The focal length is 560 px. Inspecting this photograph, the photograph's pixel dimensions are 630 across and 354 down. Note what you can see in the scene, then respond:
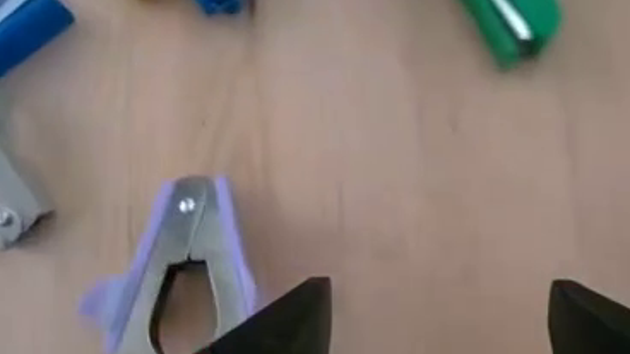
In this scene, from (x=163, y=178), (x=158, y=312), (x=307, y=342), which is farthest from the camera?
(x=163, y=178)

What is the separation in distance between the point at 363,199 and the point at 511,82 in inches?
2.44

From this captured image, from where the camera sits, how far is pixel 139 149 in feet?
0.615

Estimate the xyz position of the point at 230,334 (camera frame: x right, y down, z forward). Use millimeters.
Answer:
(-12, 23, 81)

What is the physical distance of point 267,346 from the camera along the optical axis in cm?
7.5

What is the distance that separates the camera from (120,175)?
0.186 metres

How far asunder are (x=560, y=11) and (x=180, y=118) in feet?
0.408

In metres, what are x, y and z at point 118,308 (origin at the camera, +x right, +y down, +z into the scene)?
(-0.053, 0.037, 0.160)

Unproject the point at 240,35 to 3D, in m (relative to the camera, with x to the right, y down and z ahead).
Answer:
(-0.023, -0.046, 0.192)

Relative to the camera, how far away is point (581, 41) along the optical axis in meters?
0.178

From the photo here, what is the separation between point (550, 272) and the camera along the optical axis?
0.164 metres

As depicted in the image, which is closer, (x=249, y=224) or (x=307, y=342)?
(x=307, y=342)

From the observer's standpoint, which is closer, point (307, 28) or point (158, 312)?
point (158, 312)

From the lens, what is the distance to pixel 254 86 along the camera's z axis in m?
0.188

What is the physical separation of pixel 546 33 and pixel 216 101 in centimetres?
10.7

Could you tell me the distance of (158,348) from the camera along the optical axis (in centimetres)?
16.3

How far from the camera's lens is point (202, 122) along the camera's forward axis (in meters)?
0.187

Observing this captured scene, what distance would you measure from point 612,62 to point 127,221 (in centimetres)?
16.5

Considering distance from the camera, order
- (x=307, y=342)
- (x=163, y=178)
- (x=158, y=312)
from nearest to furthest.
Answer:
1. (x=307, y=342)
2. (x=158, y=312)
3. (x=163, y=178)

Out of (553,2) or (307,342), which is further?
(553,2)

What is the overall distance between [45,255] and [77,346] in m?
0.030

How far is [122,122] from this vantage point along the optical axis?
0.190 metres

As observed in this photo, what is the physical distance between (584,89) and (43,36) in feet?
0.579
